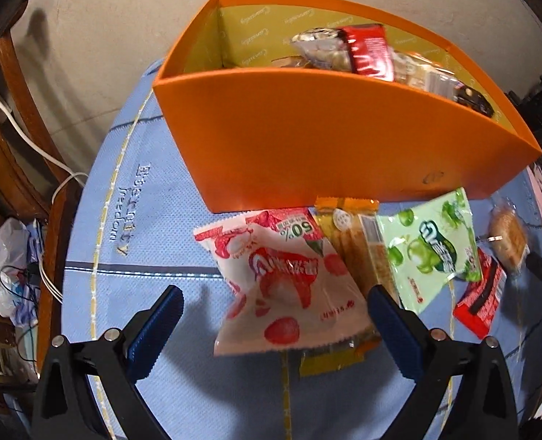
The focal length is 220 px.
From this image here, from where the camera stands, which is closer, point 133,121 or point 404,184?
point 404,184

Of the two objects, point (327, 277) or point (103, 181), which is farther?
point (103, 181)

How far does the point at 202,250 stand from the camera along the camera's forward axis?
157 millimetres

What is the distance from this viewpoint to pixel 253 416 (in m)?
0.11

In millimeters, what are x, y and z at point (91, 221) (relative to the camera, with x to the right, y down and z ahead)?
(-169, 0, 161)

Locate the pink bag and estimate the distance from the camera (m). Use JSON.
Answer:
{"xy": [285, 280], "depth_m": 0.118}

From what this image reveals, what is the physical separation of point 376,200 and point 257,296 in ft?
0.39

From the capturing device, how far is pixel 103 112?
1.080ft

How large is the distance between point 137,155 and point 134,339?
188mm

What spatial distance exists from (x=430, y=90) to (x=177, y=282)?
222mm

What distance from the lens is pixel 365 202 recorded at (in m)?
0.16

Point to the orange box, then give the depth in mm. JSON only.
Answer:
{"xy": [336, 142], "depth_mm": 100}

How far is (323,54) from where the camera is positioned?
0.13 metres

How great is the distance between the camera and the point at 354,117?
0.08 meters

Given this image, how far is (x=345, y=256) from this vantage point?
132 mm

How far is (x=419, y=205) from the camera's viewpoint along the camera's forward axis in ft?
0.52

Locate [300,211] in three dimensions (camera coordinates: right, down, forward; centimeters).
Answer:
(2.1, -0.6, 16.3)

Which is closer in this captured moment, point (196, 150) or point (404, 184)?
point (196, 150)

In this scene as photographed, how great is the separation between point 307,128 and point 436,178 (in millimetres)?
121
